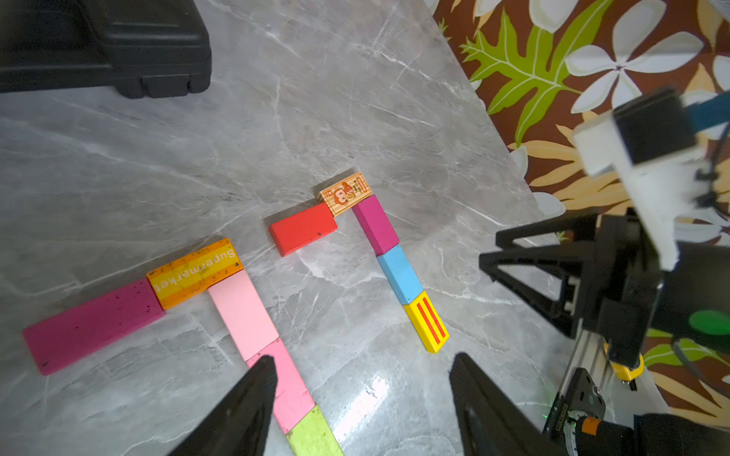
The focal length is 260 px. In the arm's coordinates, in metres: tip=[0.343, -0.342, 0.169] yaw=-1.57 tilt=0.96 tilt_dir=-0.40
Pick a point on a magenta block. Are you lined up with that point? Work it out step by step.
Magenta block: pixel (93, 325)
Going straight down, the gripper lands at: (281, 353)
Gap right in the picture ≈ -0.118 m
Gap up in the picture ≈ 0.018 m
Picture right, in the arm's axes = (cos(yaw), sin(yaw)) = (cos(-1.57), sin(-1.57)) = (0.001, -1.000)
Picture up, in the arm's axes = (-sin(yaw), cos(yaw)) = (1.000, 0.001)
Move = gap right × picture right + gap up × picture up = -0.118 × (0.001, -1.000) + 0.018 × (1.000, 0.001) = (0.018, 0.118) m
New position = tip + move = (0.343, -0.342) + (0.018, 0.118) = (0.361, -0.224) m
Distance to move = √(0.018² + 0.118²) = 0.119 m
Lined up (within 0.02 m)? 0.119 ≥ 0.02, so no
